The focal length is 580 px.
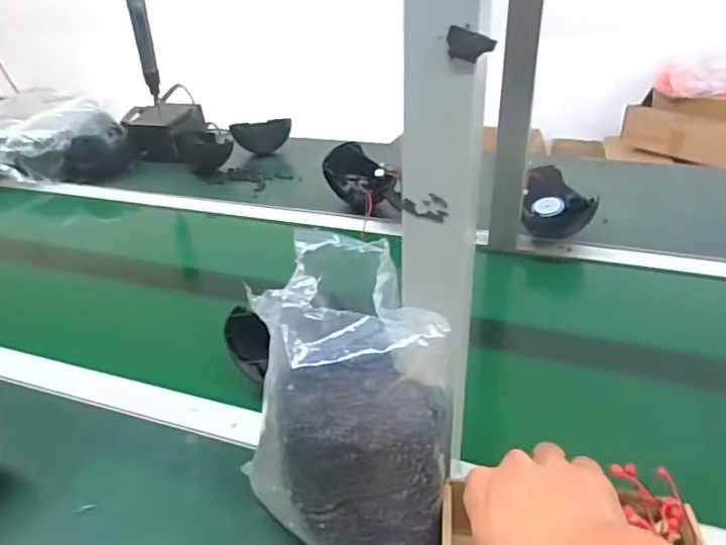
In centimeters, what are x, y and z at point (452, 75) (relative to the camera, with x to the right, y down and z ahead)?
(4.7, -10.5, 30.8)

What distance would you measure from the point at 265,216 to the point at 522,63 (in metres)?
0.492

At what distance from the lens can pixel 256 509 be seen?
458 mm

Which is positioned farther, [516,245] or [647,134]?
[647,134]

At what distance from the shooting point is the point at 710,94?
1794mm

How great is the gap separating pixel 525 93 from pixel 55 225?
104.3 centimetres

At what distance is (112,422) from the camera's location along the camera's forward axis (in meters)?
0.546

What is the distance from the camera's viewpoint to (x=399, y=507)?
0.369 m

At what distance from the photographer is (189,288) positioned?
1529 millimetres

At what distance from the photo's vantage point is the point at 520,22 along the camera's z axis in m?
0.683

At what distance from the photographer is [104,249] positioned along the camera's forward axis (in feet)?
4.373

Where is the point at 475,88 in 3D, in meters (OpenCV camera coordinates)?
(0.060, -0.098, 0.308)

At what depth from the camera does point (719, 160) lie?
1794mm

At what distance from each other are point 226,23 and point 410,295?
131.9 centimetres

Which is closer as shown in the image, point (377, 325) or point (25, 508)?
point (377, 325)

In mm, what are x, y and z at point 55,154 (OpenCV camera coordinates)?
(-607, -232, 1121)

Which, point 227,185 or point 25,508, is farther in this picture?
point 227,185

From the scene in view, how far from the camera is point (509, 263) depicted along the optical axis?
0.842m

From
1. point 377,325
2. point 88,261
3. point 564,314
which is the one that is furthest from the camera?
point 88,261

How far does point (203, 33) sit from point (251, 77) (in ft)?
0.522

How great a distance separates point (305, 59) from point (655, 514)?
1.413 m

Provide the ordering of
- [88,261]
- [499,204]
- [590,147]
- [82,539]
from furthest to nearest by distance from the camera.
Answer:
1. [590,147]
2. [88,261]
3. [499,204]
4. [82,539]

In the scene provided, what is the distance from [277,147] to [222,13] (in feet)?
1.510
